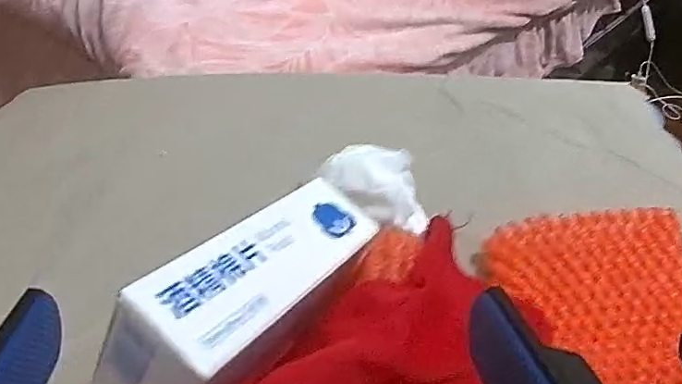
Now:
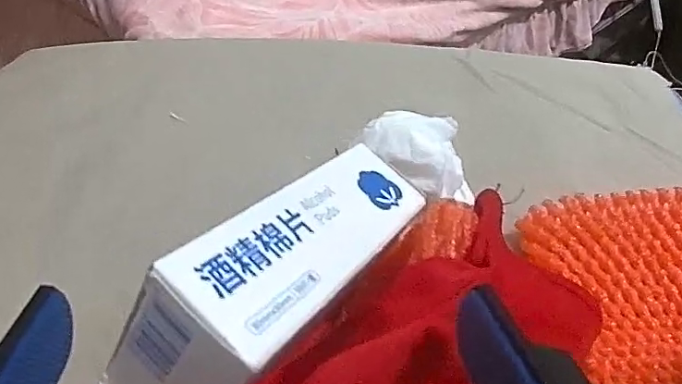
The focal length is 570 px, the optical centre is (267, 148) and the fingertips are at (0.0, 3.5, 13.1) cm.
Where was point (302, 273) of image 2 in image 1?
[253, 296]
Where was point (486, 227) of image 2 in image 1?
[431, 251]
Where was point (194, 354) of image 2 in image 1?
[158, 367]
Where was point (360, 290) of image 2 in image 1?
[309, 309]
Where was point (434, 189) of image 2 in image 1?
[389, 216]
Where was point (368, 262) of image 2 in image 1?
[317, 285]
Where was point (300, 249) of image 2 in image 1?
[253, 275]
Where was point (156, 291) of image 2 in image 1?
[125, 314]
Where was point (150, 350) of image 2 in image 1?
[122, 364]
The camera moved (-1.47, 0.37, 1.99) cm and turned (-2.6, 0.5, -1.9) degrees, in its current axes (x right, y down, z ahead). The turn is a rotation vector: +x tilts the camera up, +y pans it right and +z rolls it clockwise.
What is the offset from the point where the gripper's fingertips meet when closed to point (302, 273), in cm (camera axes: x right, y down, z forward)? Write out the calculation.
Match in image 1: (253, 296)
Lens distortion: small
Without the rotation = (253, 296) rotated by (2.6, -0.5, 1.9) degrees = (244, 268)
Parallax in x = 244 − 302 = -58 px
Pixels from centre = 244 − 267 = -23 px
Depth = (focal length × move right − pixels from centre × move ahead) ÷ parallax = (570 × (-1.47) − (-23) × 1.99) ÷ (-58) = (-837.9 − (-45.77)) ÷ (-58) = -792.13 ÷ (-58) = 13.7 cm
Right of the camera = (x − centre x) × depth ÷ focal length = (302 − 267) × 13.7 ÷ 570 = 0.8 cm
Down from the camera = (y − centre y) × depth ÷ focal length = (273 − 148) × 13.7 ÷ 570 = 3.0 cm
Offset = (right, down, depth) − fingertips = (0.8, 3.0, 13.7) − (0.0, 3.5, 13.1) = (0.8, -0.5, 0.6) cm
Between the fingers? maybe
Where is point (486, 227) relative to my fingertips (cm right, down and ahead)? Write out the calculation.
Match in image 1: (431, 251)
Lens distortion: too large to triangulate
Estimated depth ≈ 16.5 cm
Right of the camera ≈ 6.7 cm
Down from the camera ≈ 2.4 cm
Offset = (right, down, depth) − fingertips = (6.7, 2.4, 16.5) − (0.0, 3.5, 13.1) = (6.7, -1.1, 3.4) cm
Between the fingers? no
